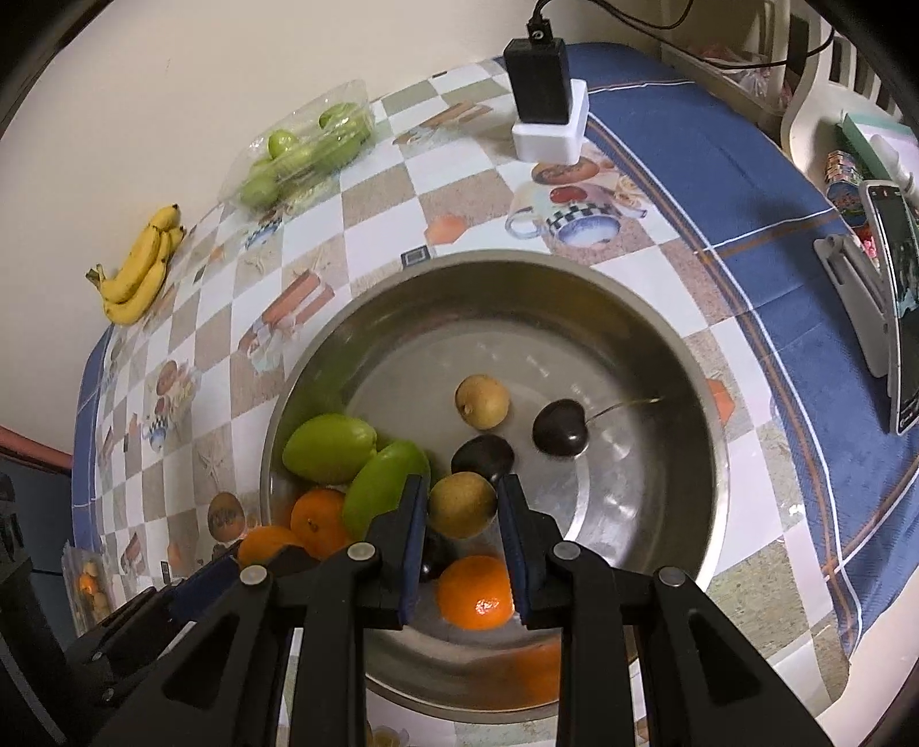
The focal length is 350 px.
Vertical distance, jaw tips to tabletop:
4.7 cm.
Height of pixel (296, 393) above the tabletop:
2.8 cm.
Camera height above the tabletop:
17.6 cm.
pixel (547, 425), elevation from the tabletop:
1.8 cm.
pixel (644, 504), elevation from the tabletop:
0.0 cm.
